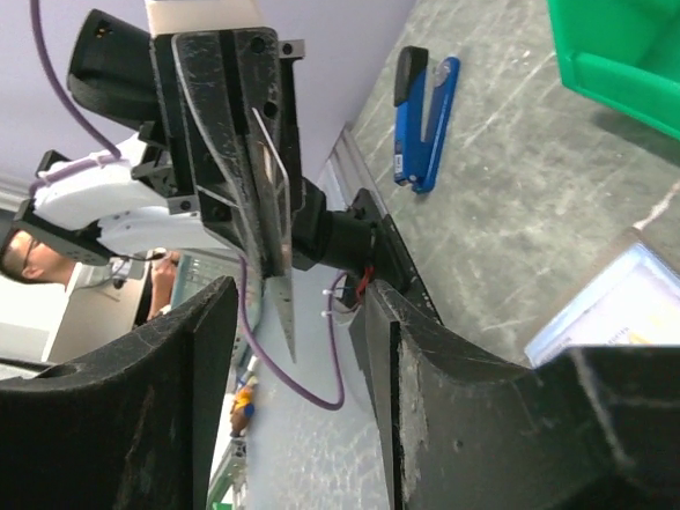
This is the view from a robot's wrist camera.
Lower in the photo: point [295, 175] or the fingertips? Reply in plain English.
In the photo, the fingertips appear lower than point [295, 175].
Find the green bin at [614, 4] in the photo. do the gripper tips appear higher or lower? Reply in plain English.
In the photo, the gripper tips appear lower than the green bin at [614, 4].
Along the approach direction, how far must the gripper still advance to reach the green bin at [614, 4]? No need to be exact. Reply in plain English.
Still 184 mm.
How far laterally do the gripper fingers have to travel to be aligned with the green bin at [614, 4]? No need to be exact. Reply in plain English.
Best guess: 173 mm right.
